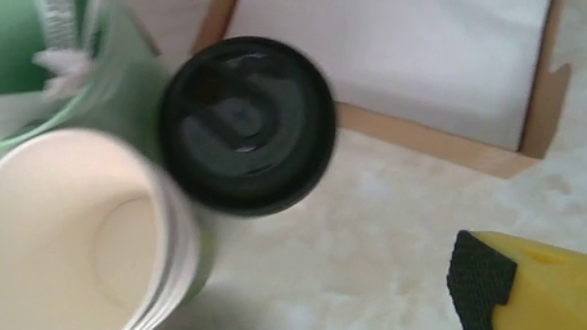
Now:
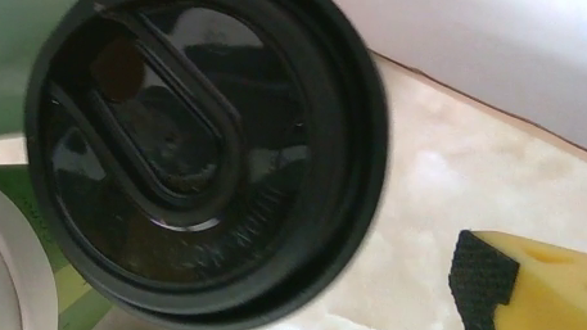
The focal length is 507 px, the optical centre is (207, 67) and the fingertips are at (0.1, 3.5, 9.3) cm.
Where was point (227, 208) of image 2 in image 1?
[271, 139]
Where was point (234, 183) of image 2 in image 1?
[273, 128]
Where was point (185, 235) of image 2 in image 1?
[253, 155]
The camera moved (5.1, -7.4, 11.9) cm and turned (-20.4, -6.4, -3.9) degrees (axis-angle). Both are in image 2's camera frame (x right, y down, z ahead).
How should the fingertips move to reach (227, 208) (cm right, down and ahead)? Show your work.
Same point in image 1: (271, 139)
Lens distortion: small
With the camera's turn undone = (271, 139) rotated by (20.4, 6.4, 3.9) degrees = (332, -38)
Shift in y = -38 − 208 = -246 px
Pixels from centre = -38 − 67 = -105 px
Depth = (focal length × move down − pixels from centre × move ahead) / shift = (507 × (-7.4) − (-105) × 11.9) / (-246) = (-3751.8 − (-1249.5)) / (-246) = -2502.3 / (-246) = 10.2 cm
Right of the camera = (x − centre x) × depth / focal length = (227 − 207) × 10.2 / 507 = 0.4 cm
Down from the camera = (y − centre y) × depth / focal length = (208 − 67) × 10.2 / 507 = 2.8 cm
From the fingertips = (right, down, depth) − fingertips = (0.4, 2.8, 10.2) − (0.1, 3.5, 9.3) = (0.3, -0.7, 0.9) cm
Between the fingers? maybe
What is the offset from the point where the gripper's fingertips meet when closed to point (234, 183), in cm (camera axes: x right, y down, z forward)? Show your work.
Same point in image 1: (273, 128)
Lens distortion: small
With the camera's turn undone = (273, 128) rotated by (20.4, 6.4, 3.9) degrees = (336, -49)
Shift in y = -49 − 183 = -232 px
Pixels from centre = -49 − 67 = -116 px
Depth = (focal length × move down − pixels from centre × move ahead) / shift = (507 × (-7.4) − (-116) × 11.9) / (-232) = (-3751.8 − (-1380.4)) / (-232) = -2371.4 / (-232) = 10.2 cm
Right of the camera = (x − centre x) × depth / focal length = (234 − 207) × 10.2 / 507 = 0.5 cm
Down from the camera = (y − centre y) × depth / focal length = (183 − 67) × 10.2 / 507 = 2.3 cm
From the fingertips = (right, down, depth) − fingertips = (0.5, 2.3, 10.2) − (0.1, 3.5, 9.3) = (0.4, -1.2, 0.9) cm
Between the fingers? maybe
